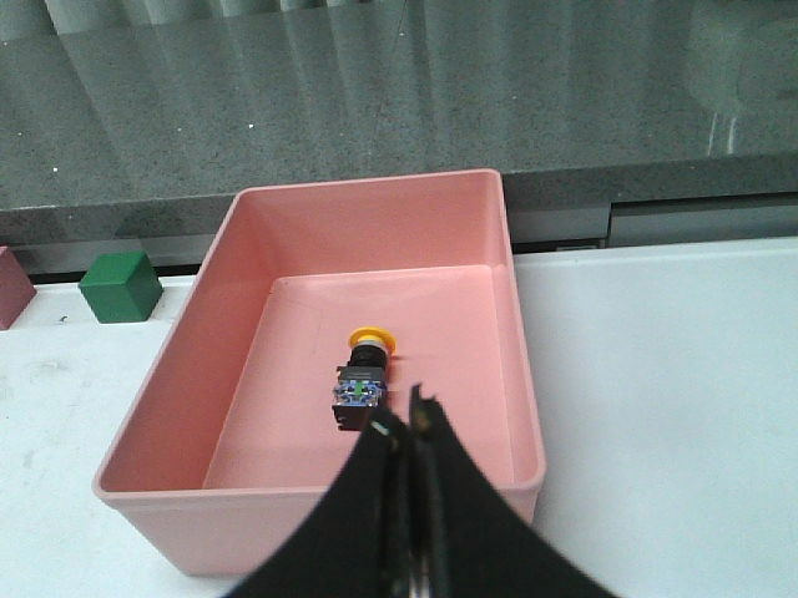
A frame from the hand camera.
For the pink bin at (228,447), what's the left/right correction for the gripper? Tell me briefly. Roughly 12.9 centimeters left.
The gripper needs to line up with the yellow cap; what side-to-side move does that take? Tell me briefly. About 2.6 centimeters left.
How far forward along the tool axis does the pink bin sit relative to the gripper's fingertips? Tell me briefly. 28.8 centimeters forward.
I need the approach-axis distance from the fingertips to the yellow cap. Tell me briefly. 34.9 centimeters ahead.
